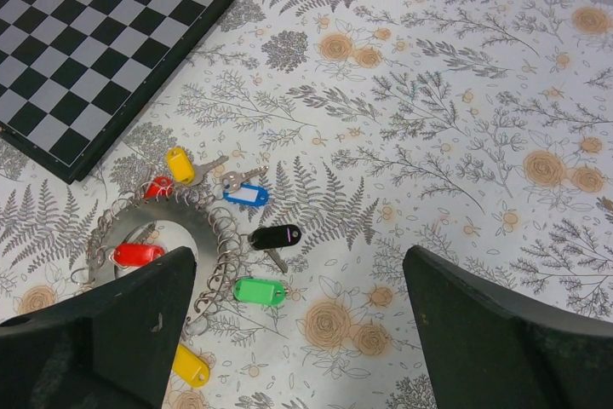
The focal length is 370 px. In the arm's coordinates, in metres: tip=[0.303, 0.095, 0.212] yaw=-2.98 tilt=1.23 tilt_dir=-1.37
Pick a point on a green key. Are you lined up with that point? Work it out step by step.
Green key: pixel (258, 291)
Going straight down, the gripper lands at: (322, 305)
Error right in the picture ≈ -0.060 m
Error up in the picture ≈ 0.012 m
Picture right, in the arm's axes = (cos(yaw), sin(yaw)) = (cos(-2.98), sin(-2.98)) = (-0.987, -0.161)
Picture up, in the arm's axes = (-sin(yaw), cos(yaw)) = (0.161, -0.987)
Move = error right × picture right + error up × picture up = -0.060 × (-0.987, -0.161) + 0.012 × (0.161, -0.987) = (0.061, -0.002) m
Goal = tip + move = (0.303, 0.095) + (0.061, -0.002) = (0.364, 0.093) m
Distance to move = √(0.061² + (-0.002)²) = 0.061 m
Lined up (within 0.02 m)? 0.061 ≥ 0.02, so no
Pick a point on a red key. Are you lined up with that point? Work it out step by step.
Red key: pixel (133, 255)
Going straight down, the gripper lands at: (322, 305)
Error right in the picture ≈ -0.185 m
Error up in the picture ≈ 0.047 m
Picture right, in the arm's axes = (cos(yaw), sin(yaw)) = (cos(-2.98), sin(-2.98)) = (-0.987, -0.161)
Picture up, in the arm's axes = (-sin(yaw), cos(yaw)) = (0.161, -0.987)
Move = error right × picture right + error up × picture up = -0.185 × (-0.987, -0.161) + 0.047 × (0.161, -0.987) = (0.190, -0.017) m
Goal = tip + move = (0.303, 0.095) + (0.190, -0.017) = (0.493, 0.078) m
Distance to move = √(0.190² + (-0.017)²) = 0.191 m
Lined up (within 0.02 m)? 0.191 ≥ 0.02, so no
